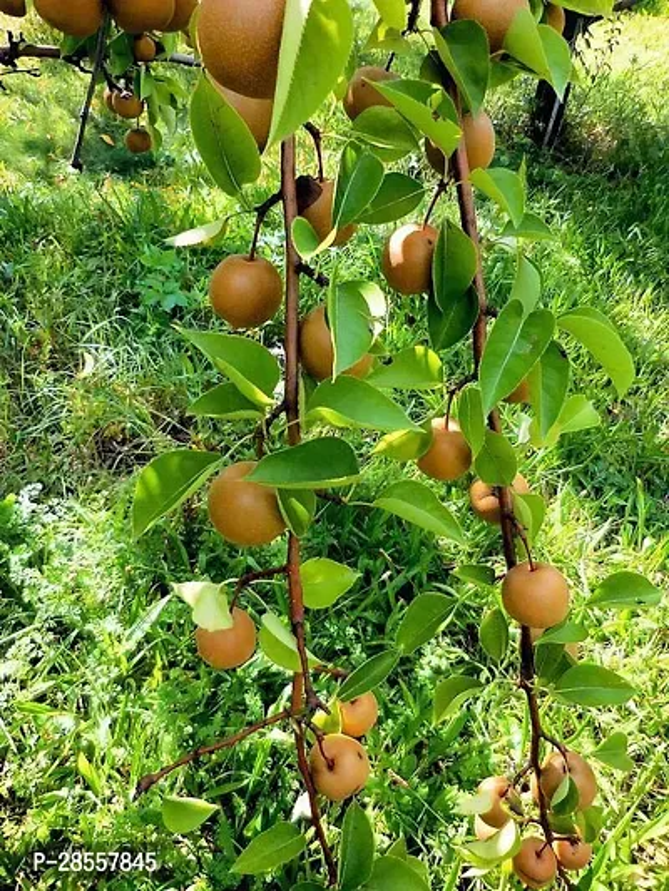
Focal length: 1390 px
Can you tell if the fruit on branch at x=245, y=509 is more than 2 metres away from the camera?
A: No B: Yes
A
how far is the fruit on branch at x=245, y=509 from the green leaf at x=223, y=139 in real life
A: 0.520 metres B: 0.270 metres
B
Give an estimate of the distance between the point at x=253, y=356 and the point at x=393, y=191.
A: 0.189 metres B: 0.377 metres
A
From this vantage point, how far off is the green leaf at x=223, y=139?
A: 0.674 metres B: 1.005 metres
B
